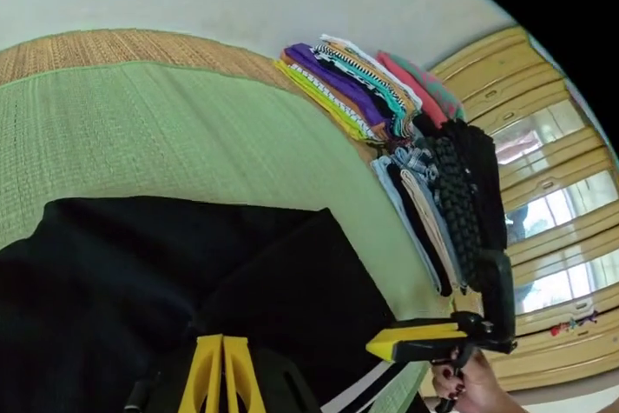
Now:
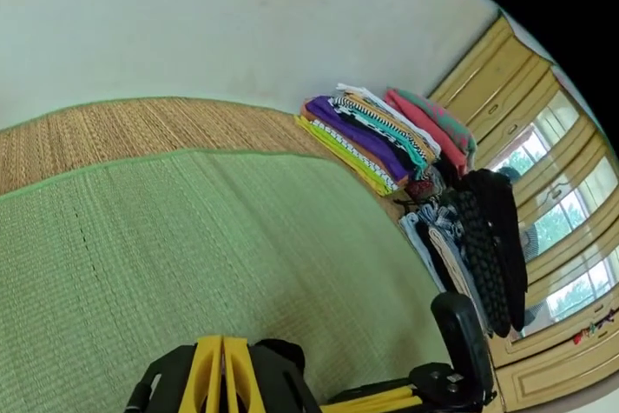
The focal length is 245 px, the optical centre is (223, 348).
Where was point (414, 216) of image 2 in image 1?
[387, 159]
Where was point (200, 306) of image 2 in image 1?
[107, 166]
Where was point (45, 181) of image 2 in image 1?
out of view
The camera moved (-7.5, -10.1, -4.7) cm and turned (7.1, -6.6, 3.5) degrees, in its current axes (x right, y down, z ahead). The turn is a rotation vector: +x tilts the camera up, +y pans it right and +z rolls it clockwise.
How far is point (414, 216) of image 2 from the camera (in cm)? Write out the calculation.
In image 1: (387, 159)
Lens distortion: too large to triangulate
Estimated depth: about 49.2 cm
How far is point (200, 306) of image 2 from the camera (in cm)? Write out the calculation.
In image 1: (107, 166)
Lens distortion: too large to triangulate
Estimated depth: about 26.4 cm
